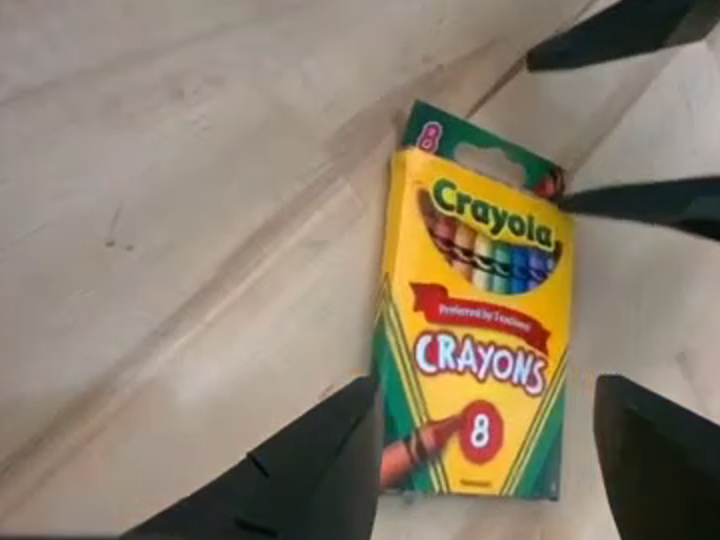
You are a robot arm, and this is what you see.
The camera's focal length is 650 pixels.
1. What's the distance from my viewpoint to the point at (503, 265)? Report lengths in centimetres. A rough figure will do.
about 20 centimetres
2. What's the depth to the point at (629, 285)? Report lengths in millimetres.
about 245 millimetres
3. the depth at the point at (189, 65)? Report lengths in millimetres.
about 169 millimetres
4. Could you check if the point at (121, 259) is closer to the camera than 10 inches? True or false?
true
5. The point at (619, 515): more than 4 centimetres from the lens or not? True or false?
true
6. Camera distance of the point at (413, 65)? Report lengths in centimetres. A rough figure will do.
about 21 centimetres
